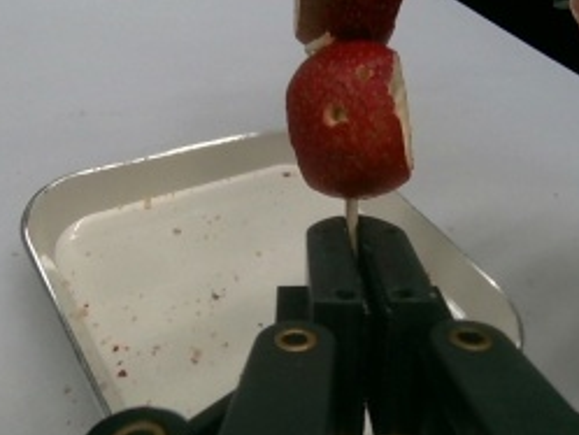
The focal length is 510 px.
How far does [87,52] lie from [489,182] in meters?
0.252

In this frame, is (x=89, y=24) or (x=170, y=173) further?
(x=89, y=24)

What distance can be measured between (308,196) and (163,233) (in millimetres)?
73

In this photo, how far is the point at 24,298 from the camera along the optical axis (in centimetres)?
17.4

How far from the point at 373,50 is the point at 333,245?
3.6cm

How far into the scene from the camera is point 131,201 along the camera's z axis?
0.703ft

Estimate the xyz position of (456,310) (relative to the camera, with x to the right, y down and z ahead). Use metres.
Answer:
(0.070, 0.039, 0.210)

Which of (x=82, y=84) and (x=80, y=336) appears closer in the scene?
(x=80, y=336)

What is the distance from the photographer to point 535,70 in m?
0.451

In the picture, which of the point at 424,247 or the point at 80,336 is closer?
the point at 80,336

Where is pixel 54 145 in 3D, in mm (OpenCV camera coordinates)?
(-110, -34, 236)

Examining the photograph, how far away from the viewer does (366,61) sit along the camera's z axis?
86mm

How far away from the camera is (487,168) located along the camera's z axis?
1.006 feet

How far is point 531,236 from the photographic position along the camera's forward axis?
265 mm

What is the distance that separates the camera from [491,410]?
5.6 cm

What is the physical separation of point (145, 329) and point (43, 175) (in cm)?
9.5

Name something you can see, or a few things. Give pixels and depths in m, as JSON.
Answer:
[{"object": "fruit skewer", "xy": [352, 126], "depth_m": 0.085}]

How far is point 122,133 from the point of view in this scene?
0.830ft
